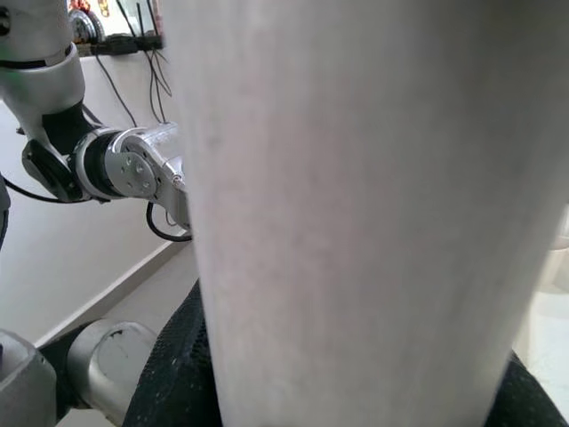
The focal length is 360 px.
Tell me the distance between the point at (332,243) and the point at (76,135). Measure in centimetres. around 33.3 centimetres
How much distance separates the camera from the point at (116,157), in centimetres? around 29.2 centimetres
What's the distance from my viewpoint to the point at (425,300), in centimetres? around 5.5 centimetres
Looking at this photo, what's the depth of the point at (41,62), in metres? around 0.272 metres
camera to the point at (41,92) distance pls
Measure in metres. around 0.284 metres
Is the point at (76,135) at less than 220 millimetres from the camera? no
